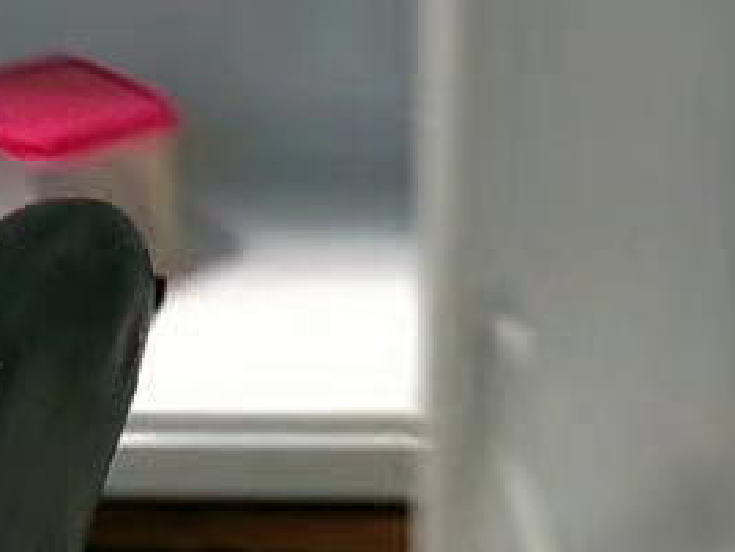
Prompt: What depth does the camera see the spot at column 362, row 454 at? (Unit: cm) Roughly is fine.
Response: 33 cm.

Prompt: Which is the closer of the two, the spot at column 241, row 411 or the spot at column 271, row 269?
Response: The spot at column 241, row 411.

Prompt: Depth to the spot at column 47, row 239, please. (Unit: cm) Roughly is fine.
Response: 9 cm.

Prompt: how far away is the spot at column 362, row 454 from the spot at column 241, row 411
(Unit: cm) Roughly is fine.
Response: 4 cm.

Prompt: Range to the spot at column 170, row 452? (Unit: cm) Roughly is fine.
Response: 34 cm.

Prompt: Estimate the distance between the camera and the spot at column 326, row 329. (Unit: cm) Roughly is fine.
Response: 37 cm.

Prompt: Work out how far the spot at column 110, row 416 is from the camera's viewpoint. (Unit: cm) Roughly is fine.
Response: 9 cm.

